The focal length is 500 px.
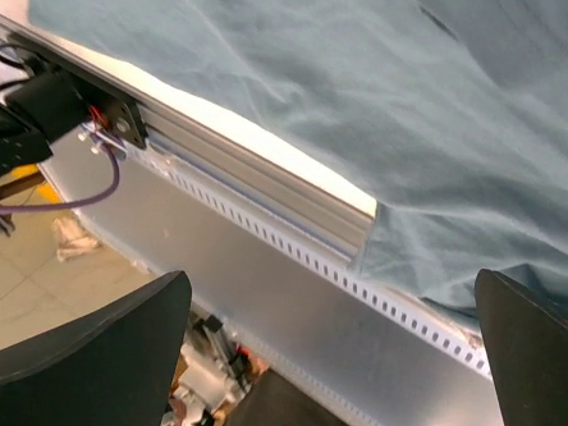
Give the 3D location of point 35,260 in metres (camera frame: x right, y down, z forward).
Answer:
(-1.431, 0.275, 3.026)

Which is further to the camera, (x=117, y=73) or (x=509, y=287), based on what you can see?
(x=117, y=73)

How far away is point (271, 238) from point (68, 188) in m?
0.58

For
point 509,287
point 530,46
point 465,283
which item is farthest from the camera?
point 465,283

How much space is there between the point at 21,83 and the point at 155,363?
495 millimetres

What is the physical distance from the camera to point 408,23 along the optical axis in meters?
0.23

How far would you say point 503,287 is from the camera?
0.401 ft

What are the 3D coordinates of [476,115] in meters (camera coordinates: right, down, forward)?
(0.097, -0.049, 0.244)

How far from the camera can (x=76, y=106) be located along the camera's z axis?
540mm

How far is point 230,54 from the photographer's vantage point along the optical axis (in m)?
0.34

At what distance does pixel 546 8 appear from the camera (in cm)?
18.7

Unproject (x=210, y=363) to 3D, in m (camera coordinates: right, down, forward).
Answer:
(-0.157, 0.327, 1.094)

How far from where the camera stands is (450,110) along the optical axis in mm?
252

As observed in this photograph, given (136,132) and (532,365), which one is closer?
(532,365)

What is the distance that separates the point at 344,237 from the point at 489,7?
238 mm

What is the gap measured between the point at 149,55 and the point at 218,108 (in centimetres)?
7.0

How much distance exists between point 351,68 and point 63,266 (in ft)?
10.03

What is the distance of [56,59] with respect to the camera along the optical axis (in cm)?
53.8

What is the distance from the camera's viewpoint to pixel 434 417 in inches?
22.06

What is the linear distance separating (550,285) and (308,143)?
0.569 feet

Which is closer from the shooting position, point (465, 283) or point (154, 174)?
point (465, 283)

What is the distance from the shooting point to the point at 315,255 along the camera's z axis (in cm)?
46.9

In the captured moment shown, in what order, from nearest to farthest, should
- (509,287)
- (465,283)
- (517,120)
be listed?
(509,287) → (517,120) → (465,283)
